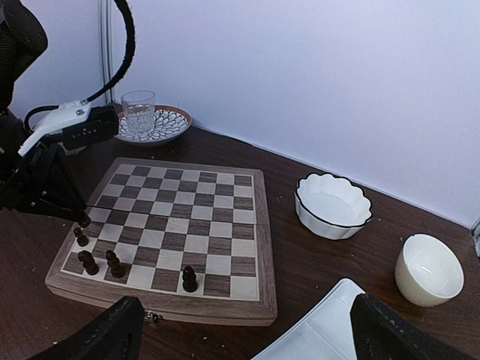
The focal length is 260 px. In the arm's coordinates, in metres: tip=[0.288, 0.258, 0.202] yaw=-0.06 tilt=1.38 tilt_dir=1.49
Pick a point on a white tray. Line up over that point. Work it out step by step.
White tray: at (322, 335)
Spot straight below the gripper: below the image
Error right in the image ≈ 0.110 m
Error up in the image ≈ 0.056 m
Image right, in the arm's axes = (cos(yaw), sin(yaw)) = (cos(-0.06), sin(-0.06)) = (0.998, -0.060)
Image up, in the arm's axes = (-sin(yaw), cos(yaw)) = (0.060, 0.998)
Move = error right × image right + error up × image up = 0.110 × (0.998, -0.060) + 0.056 × (0.060, 0.998) = (0.113, 0.049) m
Goal = tip + move = (0.288, 0.258) + (0.113, 0.049) = (0.401, 0.307) m
Distance to move = √(0.113² + 0.049²) = 0.123 m
Lined up already (within 0.02 m)? 0.123 ≥ 0.02, so no
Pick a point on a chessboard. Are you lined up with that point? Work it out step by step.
Chessboard: at (167, 217)
Spot straight below the gripper: below the image
Error right in the image ≈ -0.097 m
Error up in the image ≈ 0.214 m
Image right, in the arm's axes = (cos(yaw), sin(yaw)) = (cos(-0.06), sin(-0.06)) = (0.998, -0.060)
Image up, in the arm's axes = (-sin(yaw), cos(yaw)) = (0.060, 0.998)
Move = error right × image right + error up × image up = -0.097 × (0.998, -0.060) + 0.214 × (0.060, 0.998) = (-0.084, 0.219) m
Goal = tip + move = (0.288, 0.258) + (-0.084, 0.219) = (0.204, 0.477) m
Distance to move = √((-0.084)² + 0.219²) = 0.235 m
Lined up (within 0.02 m)? 0.235 ≥ 0.02, so no
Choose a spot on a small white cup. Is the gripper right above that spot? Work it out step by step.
Small white cup: at (429, 273)
Spot straight below the gripper: below the image
Error right in the image ≈ 0.308 m
Error up in the image ≈ 0.122 m
Image right, in the arm's axes = (cos(yaw), sin(yaw)) = (cos(-0.06), sin(-0.06)) = (0.998, -0.060)
Image up, in the arm's axes = (-sin(yaw), cos(yaw)) = (0.060, 0.998)
Move = error right × image right + error up × image up = 0.308 × (0.998, -0.060) + 0.122 × (0.060, 0.998) = (0.315, 0.103) m
Goal = tip + move = (0.288, 0.258) + (0.315, 0.103) = (0.603, 0.361) m
Distance to move = √(0.315² + 0.103²) = 0.331 m
Lined up (within 0.02 m)? 0.331 ≥ 0.02, so no
